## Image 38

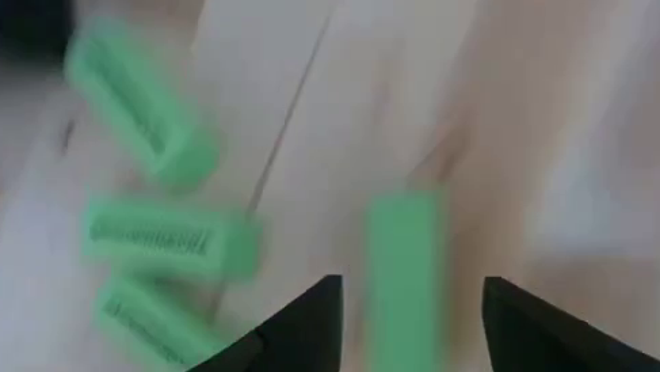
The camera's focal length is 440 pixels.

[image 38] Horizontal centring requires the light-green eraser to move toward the right.
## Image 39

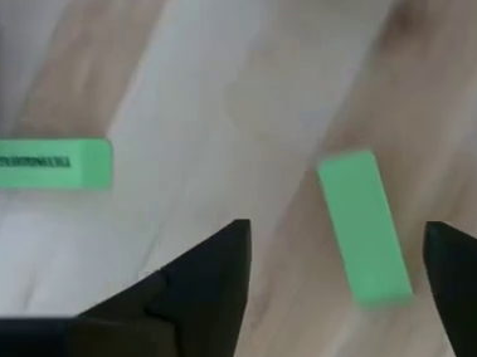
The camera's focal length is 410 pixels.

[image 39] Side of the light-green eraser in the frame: right.
